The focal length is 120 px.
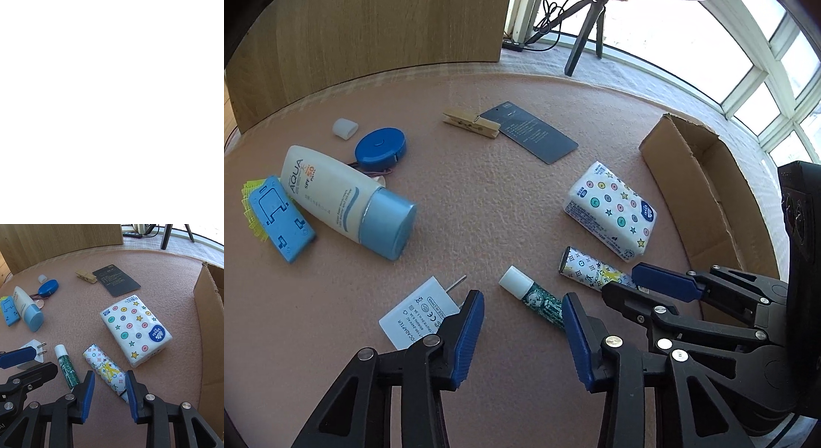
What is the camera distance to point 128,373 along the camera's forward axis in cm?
11.1

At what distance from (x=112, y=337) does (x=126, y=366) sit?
43mm

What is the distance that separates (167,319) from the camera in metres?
0.156

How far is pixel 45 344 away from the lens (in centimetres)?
16.6

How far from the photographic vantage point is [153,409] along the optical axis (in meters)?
0.064

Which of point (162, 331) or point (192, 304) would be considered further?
point (192, 304)

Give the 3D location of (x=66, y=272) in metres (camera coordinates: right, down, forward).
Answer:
(-0.112, -0.160, 0.258)

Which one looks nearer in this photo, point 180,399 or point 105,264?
point 180,399

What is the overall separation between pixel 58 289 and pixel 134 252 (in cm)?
19.9

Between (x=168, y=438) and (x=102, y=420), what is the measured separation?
0.101 m

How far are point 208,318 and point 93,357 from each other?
14.6 centimetres

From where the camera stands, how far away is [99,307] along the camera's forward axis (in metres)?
0.185

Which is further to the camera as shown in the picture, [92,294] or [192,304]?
[92,294]

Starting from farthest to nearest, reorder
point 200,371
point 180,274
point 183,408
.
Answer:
1. point 180,274
2. point 200,371
3. point 183,408

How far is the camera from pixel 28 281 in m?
0.302

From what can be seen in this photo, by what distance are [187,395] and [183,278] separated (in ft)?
0.654

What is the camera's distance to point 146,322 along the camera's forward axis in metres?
0.128

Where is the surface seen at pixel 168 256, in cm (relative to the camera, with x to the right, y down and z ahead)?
(13.6, -19.3, 22.1)

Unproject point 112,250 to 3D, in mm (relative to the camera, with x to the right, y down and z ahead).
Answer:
(3, -227, 264)

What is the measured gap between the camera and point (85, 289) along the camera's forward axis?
211 mm

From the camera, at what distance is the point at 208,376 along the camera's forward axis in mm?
94

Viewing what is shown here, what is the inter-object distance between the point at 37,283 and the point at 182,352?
368mm

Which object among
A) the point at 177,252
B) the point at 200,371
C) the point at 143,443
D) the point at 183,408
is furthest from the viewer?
the point at 177,252
